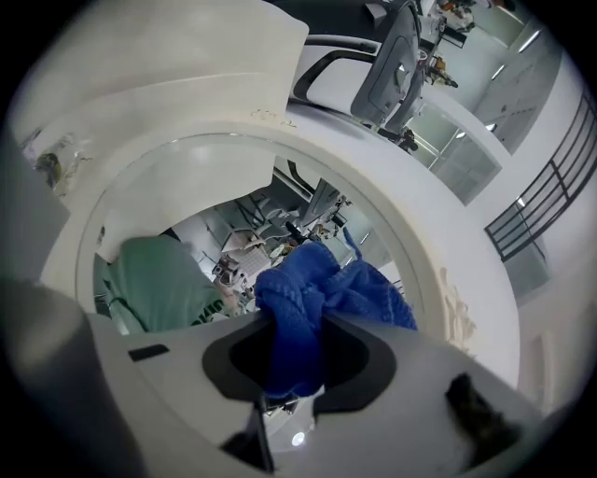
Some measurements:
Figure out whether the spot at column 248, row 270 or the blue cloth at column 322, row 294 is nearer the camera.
the blue cloth at column 322, row 294
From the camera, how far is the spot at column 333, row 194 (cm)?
roughly 102 cm
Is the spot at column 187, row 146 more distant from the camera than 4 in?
yes
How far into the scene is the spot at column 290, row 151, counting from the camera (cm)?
roughly 31 cm
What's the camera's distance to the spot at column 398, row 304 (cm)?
roughly 9 cm
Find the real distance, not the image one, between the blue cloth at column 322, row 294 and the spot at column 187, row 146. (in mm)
roughly 414 mm
